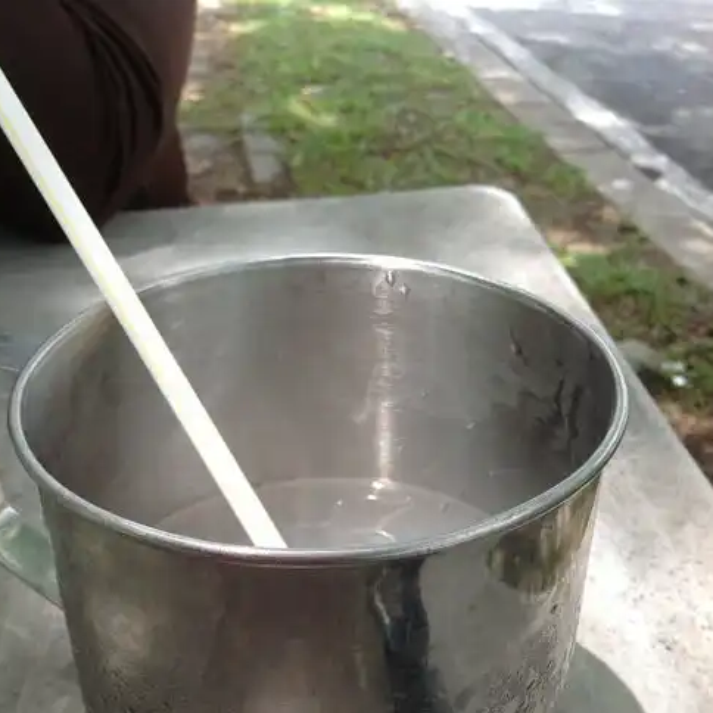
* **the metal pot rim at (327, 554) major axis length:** 0.108 metres.
